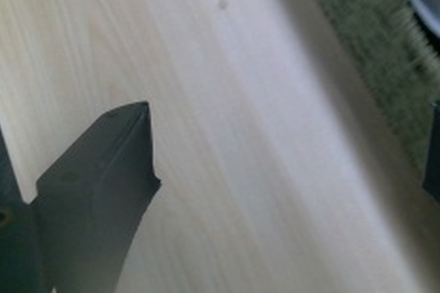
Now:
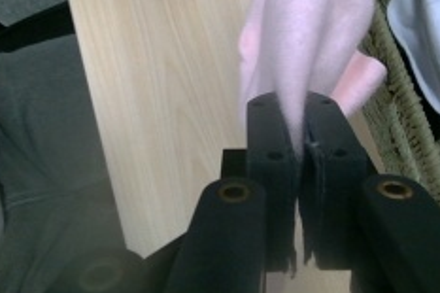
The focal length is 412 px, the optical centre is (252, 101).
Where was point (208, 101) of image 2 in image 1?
[150, 69]
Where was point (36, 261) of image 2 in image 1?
out of view
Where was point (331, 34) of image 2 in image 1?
out of view
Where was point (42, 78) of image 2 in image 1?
out of view
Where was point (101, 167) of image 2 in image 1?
[16, 196]
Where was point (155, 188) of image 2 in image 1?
hidden
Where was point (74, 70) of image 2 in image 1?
out of view
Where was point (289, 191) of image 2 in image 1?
on the gripper
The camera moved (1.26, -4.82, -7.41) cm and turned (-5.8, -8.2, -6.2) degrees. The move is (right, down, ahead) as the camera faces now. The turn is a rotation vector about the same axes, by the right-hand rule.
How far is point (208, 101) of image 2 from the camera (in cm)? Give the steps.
In image 1: (150, 69)
Lens distortion: small
Without the rotation = (150, 69) rotated by (5.8, 8.2, 6.2) degrees = (216, 20)
Disparity in y = 20 - 101 = -81 px
Pixels from centre = 20 - 101 = -81 px
Depth = (focal length * move down - pixels from centre * move ahead) / disparity = (412 * (-4.82) - (-81) * (-7.41)) / (-81) = (-1985.84 - 600.21) / (-81) = -2586.05 / (-81) = 31.9 cm
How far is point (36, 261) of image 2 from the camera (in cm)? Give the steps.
In image 1: out of view, so can't triangulate
Depth: about 41.4 cm
